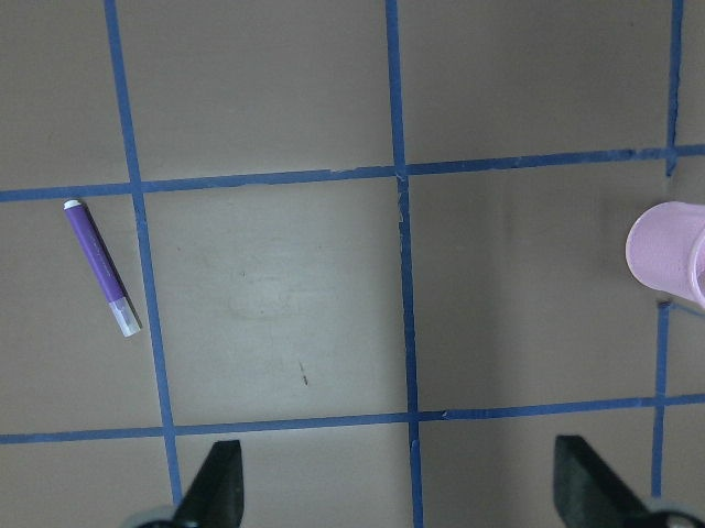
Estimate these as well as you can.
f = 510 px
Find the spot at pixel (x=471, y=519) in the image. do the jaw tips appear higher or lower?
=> The jaw tips are higher in the image.
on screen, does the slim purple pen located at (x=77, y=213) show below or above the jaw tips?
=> In the picture, the slim purple pen located at (x=77, y=213) is above the jaw tips.
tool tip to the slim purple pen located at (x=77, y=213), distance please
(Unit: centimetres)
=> The slim purple pen located at (x=77, y=213) is 41.1 cm away.
